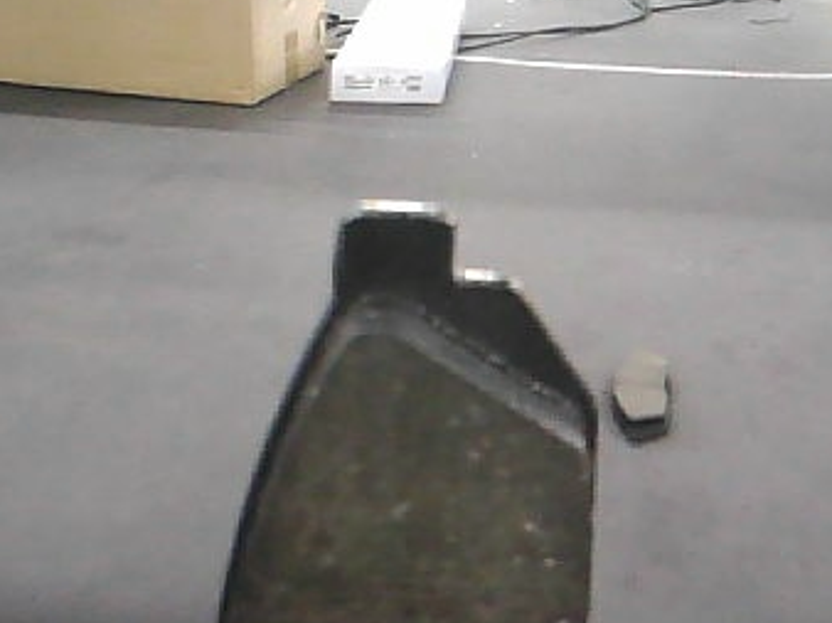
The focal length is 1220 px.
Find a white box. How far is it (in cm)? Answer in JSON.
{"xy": [400, 50], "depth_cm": 154.7}
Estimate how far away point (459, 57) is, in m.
1.736
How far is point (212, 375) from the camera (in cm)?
81.8
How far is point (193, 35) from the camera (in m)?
1.458
